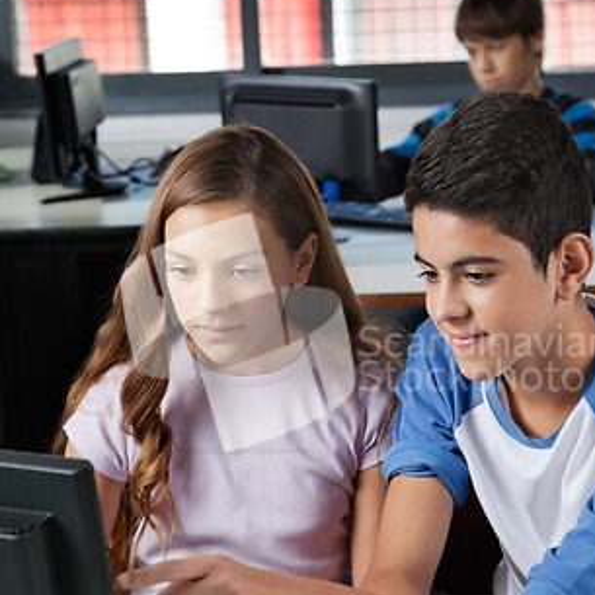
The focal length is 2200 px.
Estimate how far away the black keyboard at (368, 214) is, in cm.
306.6
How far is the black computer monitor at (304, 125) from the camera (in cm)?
292.4
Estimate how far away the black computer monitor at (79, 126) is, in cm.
347.6
